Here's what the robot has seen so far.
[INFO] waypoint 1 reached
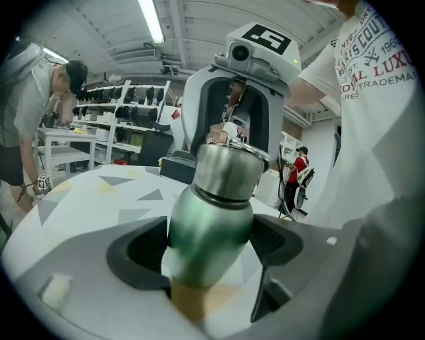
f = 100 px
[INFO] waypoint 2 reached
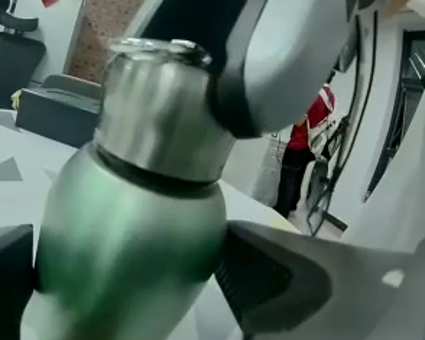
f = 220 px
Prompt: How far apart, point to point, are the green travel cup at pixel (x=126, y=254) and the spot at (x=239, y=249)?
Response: Around 55 mm.

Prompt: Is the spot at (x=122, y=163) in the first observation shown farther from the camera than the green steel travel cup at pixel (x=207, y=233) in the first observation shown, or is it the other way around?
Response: The spot at (x=122, y=163) in the first observation shown.

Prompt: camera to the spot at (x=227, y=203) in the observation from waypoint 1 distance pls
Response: Around 80 mm.

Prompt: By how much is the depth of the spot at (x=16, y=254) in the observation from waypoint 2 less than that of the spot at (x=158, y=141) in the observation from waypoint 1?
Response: 1438 mm.

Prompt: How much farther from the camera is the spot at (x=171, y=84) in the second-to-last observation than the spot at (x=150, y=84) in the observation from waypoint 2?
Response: 1963 mm.

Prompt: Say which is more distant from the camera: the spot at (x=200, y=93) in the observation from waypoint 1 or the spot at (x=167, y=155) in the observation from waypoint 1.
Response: The spot at (x=167, y=155) in the observation from waypoint 1.

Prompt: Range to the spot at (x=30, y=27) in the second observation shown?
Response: Around 939 mm.

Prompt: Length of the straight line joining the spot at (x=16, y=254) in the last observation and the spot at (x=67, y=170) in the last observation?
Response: Around 49 mm.

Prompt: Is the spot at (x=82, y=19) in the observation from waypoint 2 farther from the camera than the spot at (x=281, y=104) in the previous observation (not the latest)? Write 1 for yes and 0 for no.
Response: 1

